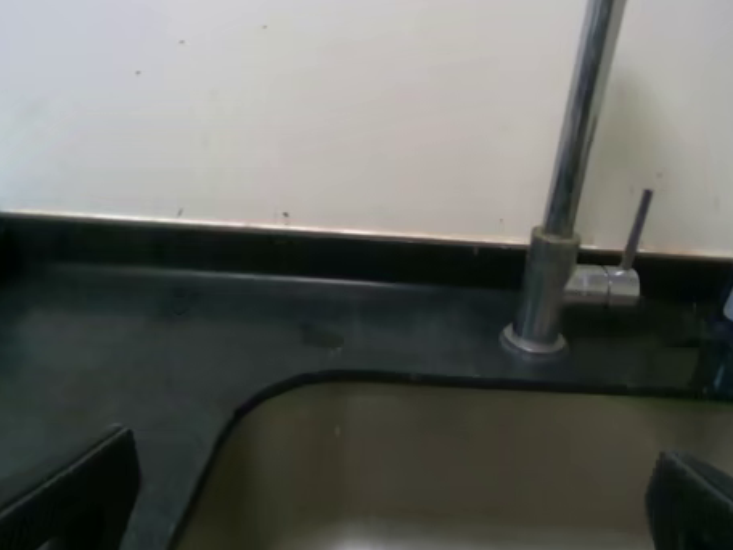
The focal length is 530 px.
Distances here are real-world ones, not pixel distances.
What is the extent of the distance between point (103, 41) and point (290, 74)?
0.15 meters

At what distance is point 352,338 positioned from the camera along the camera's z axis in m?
0.42

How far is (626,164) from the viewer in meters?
0.47

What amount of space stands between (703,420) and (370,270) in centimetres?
29.8

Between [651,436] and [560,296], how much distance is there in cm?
12.8

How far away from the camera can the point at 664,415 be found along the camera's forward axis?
1.245 ft

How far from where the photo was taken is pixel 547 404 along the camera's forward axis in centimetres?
38.0

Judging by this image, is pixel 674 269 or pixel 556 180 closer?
pixel 556 180

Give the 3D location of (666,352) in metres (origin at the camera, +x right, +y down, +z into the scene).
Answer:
(0.244, 0.063, 0.413)

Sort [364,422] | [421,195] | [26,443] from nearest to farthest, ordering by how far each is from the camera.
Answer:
1. [26,443]
2. [364,422]
3. [421,195]

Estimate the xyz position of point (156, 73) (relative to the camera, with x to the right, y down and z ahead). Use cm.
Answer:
(-17.6, -17.0, 45.3)

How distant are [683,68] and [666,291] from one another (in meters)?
0.20

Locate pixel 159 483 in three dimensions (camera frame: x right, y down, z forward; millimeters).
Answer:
(-111, 112, 287)

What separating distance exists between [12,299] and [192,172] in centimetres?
18.5

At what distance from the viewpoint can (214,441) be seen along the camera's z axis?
31.4cm

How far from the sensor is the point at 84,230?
1.635 feet

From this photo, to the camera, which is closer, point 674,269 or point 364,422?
point 364,422

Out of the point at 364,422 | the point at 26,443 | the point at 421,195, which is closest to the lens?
the point at 26,443

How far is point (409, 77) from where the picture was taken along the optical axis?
0.44m

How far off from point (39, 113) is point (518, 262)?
0.45 meters

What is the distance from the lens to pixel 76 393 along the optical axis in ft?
1.17

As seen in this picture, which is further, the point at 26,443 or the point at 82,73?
the point at 82,73

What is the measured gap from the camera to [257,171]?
1.584ft
